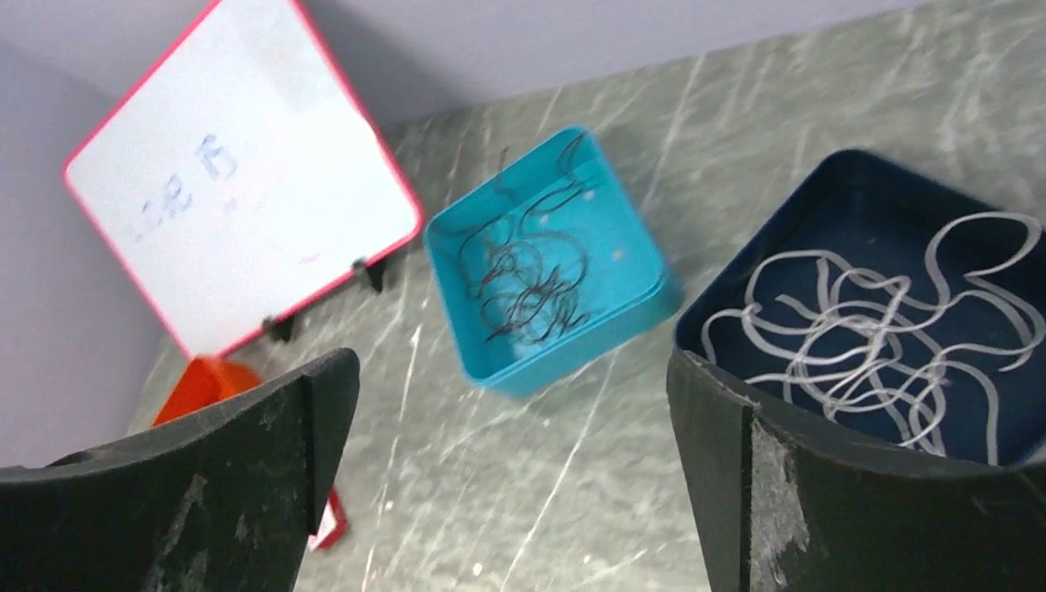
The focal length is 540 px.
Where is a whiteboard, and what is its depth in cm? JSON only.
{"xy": [237, 185], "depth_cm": 58.9}
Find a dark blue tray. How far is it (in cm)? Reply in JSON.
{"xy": [866, 210], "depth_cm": 38.9}
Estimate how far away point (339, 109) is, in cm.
52.5
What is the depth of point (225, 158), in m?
0.583
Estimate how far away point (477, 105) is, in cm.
63.6
